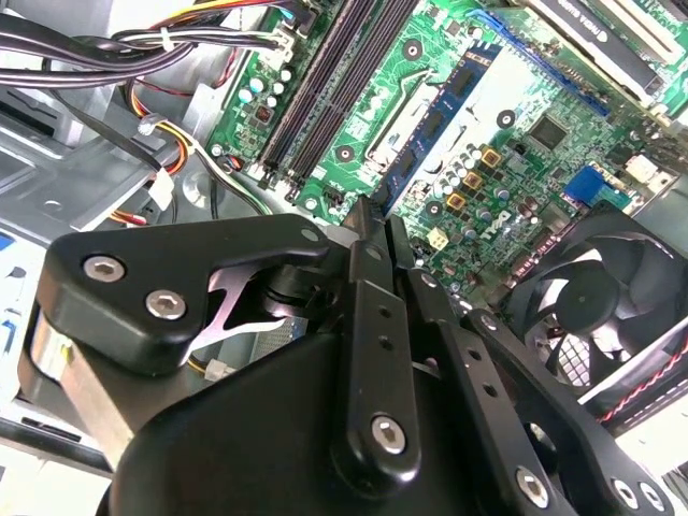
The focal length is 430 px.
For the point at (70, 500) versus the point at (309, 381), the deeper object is the point at (70, 500).
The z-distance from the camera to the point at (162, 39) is 19.8 centimeters.
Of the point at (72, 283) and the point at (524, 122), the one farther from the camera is the point at (524, 122).
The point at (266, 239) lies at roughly 10.4 centimeters from the camera.
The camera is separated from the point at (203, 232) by 9.4 centimeters.
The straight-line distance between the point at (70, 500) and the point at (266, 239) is 42.4 centimeters.
